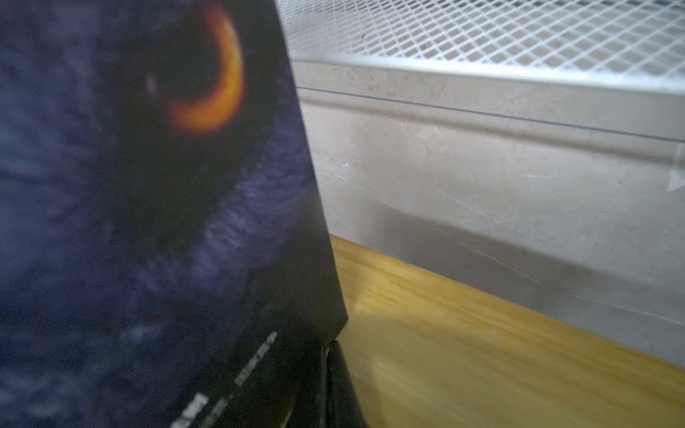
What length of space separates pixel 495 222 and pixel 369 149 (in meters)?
0.15

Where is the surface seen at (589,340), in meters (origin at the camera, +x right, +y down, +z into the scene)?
(0.105, 0.047, 0.096)

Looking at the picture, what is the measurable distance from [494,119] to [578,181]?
0.08m

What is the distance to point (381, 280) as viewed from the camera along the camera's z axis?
0.12m

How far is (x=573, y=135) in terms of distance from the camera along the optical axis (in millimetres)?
173

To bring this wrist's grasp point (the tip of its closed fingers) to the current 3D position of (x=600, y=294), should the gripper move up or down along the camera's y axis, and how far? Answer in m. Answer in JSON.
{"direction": "down", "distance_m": 0.022}

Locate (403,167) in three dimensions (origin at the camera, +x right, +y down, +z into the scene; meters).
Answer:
(0.084, -0.048, 0.263)

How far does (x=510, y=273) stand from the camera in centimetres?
27.1

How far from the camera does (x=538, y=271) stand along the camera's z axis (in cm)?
25.4

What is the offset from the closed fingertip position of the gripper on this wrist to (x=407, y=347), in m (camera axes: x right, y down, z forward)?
(0.035, 0.001, 0.006)

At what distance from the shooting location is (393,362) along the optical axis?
0.10 meters

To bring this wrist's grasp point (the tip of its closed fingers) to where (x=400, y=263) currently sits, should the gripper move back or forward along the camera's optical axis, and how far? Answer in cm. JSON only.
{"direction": "forward", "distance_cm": 3.2}

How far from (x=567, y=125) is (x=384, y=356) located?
201 millimetres

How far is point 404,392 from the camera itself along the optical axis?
9.0cm

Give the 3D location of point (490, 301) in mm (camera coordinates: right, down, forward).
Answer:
(74, 37, 109)

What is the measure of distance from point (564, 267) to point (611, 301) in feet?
0.17

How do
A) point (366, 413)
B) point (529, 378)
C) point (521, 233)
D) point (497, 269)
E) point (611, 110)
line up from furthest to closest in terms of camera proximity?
point (497, 269) → point (521, 233) → point (611, 110) → point (529, 378) → point (366, 413)

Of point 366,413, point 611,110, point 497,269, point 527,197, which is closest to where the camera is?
point 366,413

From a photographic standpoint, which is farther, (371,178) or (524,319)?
(371,178)

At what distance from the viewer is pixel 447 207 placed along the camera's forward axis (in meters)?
0.27

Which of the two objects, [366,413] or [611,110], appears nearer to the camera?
[366,413]

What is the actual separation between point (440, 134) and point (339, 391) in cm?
21.6

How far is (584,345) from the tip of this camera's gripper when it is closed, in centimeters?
10.3

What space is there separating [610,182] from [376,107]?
0.619 feet

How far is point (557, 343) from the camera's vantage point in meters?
0.10

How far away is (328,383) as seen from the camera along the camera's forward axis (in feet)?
0.24

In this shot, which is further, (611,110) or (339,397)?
(611,110)
